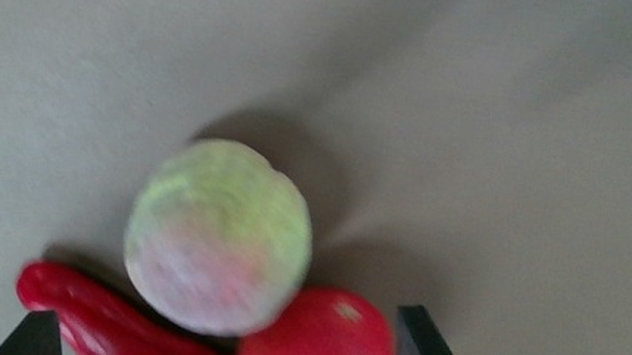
If the robot grabbed at the view's centre and missed the pink-and-yellow-green fruit at <220, 234>, on which side of the pink-and-yellow-green fruit at <220, 234> did that attempt land, right or left?
Answer: Right.
Is the pink-and-yellow-green fruit at <220, 234> lost if only the right half of the frame is kept?
Answer: Yes.
